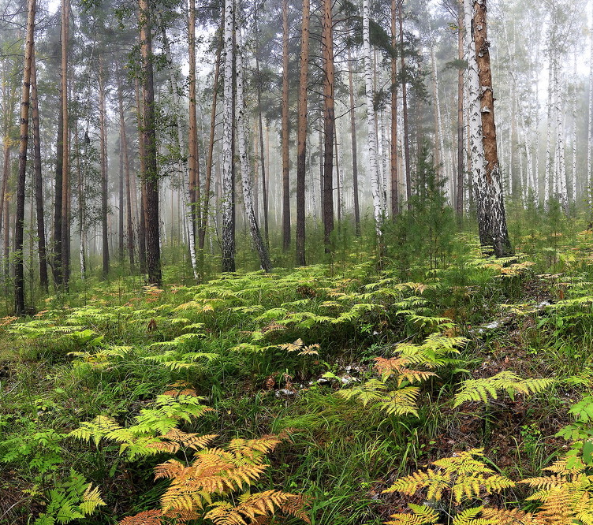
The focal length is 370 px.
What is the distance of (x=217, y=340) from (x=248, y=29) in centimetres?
1612

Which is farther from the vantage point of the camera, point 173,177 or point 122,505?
point 173,177

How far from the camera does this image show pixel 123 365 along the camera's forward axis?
4.13 m

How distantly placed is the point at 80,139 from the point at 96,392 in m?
20.5

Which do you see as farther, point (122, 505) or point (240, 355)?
point (240, 355)

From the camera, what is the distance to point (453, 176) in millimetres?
28000

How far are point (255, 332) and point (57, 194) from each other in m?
13.5

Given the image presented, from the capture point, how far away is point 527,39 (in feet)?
80.4

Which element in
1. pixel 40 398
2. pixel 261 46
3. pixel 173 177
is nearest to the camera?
pixel 40 398

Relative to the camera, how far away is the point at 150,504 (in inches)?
99.7

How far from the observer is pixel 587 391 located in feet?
9.39

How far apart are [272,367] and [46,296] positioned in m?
9.18

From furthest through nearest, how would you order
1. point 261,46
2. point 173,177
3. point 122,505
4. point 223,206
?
point 261,46
point 173,177
point 223,206
point 122,505

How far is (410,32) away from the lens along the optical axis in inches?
685

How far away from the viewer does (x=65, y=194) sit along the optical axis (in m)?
14.6

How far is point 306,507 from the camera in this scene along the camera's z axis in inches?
93.2

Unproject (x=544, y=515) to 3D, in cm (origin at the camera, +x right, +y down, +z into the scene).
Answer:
(130, 134, 197)

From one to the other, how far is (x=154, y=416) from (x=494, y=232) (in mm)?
6001

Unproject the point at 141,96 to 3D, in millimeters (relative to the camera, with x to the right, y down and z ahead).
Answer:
(-8846, -9379, 20886)

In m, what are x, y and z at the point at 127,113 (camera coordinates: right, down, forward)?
(-15.01, -13.14, 32.35)

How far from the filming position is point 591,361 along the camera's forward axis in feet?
10.6

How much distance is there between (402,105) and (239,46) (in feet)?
32.7
